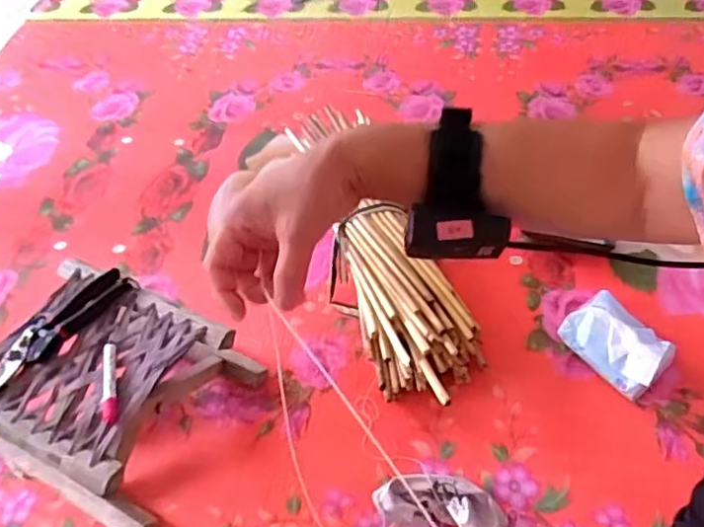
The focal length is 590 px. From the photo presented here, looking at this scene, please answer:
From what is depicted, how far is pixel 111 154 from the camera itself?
132.7 centimetres

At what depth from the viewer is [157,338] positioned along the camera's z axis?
0.794 metres

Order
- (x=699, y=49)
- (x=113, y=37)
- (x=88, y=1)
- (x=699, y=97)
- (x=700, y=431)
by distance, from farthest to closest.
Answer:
(x=88, y=1)
(x=113, y=37)
(x=699, y=49)
(x=699, y=97)
(x=700, y=431)

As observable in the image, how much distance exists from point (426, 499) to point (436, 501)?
0.014 metres

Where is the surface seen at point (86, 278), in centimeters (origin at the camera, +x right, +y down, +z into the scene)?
(-35.2, 1.7, 87.3)

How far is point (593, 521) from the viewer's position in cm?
71.6

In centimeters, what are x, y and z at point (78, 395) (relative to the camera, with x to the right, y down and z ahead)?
(-31.2, 15.1, 76.6)

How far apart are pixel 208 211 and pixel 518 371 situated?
0.653 metres

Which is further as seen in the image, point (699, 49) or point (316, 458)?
point (699, 49)

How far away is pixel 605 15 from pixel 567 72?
0.253 m

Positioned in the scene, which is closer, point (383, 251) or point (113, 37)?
point (383, 251)

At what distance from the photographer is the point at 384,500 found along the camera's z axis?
73.1 centimetres

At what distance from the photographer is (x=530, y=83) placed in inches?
48.94

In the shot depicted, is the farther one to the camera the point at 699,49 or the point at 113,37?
the point at 113,37

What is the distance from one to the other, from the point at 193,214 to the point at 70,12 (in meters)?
0.993

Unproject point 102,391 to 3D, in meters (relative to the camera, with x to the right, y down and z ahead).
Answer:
(-0.282, 0.145, 0.754)

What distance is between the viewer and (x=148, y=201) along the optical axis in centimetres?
121.2

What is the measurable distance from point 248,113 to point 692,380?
1010 millimetres

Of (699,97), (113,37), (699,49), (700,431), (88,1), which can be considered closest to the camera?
(700,431)

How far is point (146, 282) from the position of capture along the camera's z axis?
1088mm

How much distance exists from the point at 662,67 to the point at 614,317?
2.414ft

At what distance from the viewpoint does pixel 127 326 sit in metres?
0.824

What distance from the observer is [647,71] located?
1226mm
